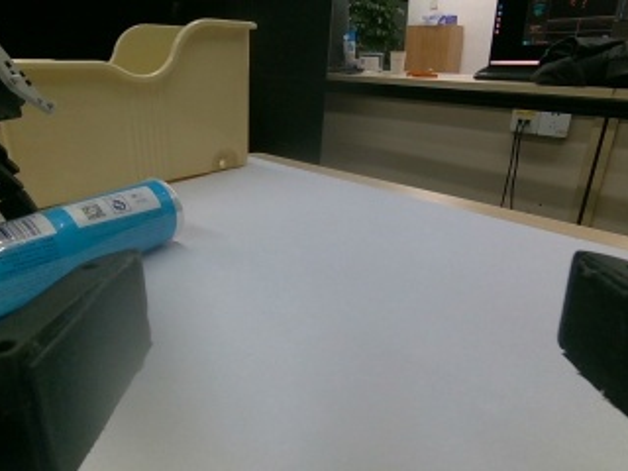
Input: Of the spot at <203, 332> and the spot at <401, 114>, which has the smaller depth?
Output: That would be the spot at <203, 332>.
Input: Which one is more in the foreground, the spot at <338, 130> or the spot at <489, 191>?
Output: Closer: the spot at <489, 191>
Input: What's the z-distance of the spot at <407, 256> from the camera?
Output: Maybe 37.9 cm.
Input: Quick one: depth of the spot at <193, 244>?
Output: Depth: 39.9 cm.
Input: I'd like to know the distance between the spot at <338, 130> and the spot at <489, 191>.
Output: approx 77.2 cm
Input: For this image, is the spot at <234, 273> less than 50 cm away from the camera?
Output: Yep
Input: How far would I have to move to get from the spot at <401, 114> to the spot at <407, 256> in a straight line?
Output: They're about 153.1 cm apart.
